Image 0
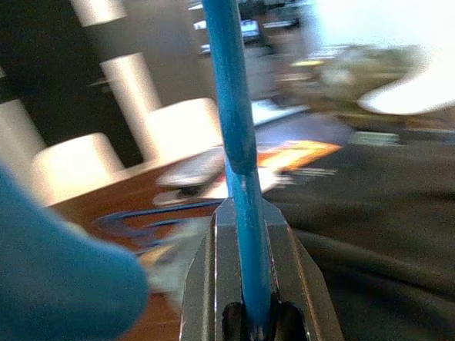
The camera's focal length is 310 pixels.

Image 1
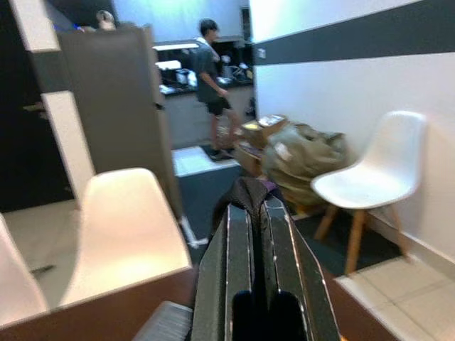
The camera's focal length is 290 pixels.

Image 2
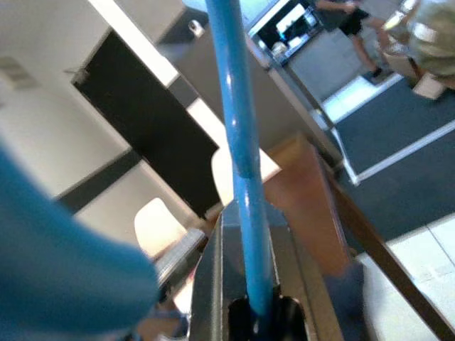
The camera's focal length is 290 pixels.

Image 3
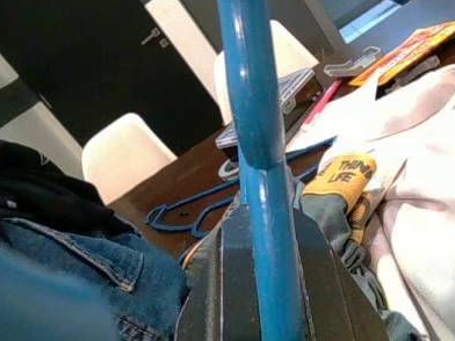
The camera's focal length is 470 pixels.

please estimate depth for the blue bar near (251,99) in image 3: About 61 millimeters.
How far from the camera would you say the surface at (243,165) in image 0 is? I'd estimate 65 millimeters.
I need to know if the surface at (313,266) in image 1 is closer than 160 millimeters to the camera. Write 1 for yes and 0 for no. 1
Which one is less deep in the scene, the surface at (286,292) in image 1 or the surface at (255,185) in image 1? It looks like the surface at (286,292) in image 1 is nearer.
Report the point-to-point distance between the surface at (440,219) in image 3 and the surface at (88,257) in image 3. That's roughly 244 millimeters.
